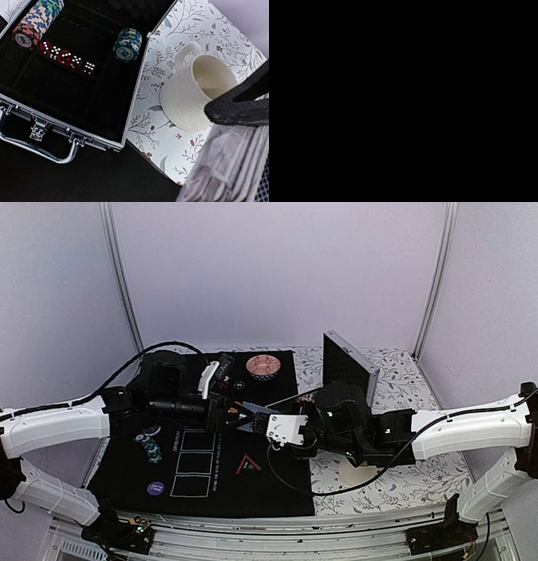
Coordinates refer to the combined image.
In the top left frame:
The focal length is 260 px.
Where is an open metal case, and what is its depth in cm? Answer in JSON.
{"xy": [27, 135], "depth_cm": 27.2}
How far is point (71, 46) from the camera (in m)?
0.367
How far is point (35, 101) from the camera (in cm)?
26.8
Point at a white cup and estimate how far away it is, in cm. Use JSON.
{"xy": [193, 85], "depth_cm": 34.7}
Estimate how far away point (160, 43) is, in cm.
48.3
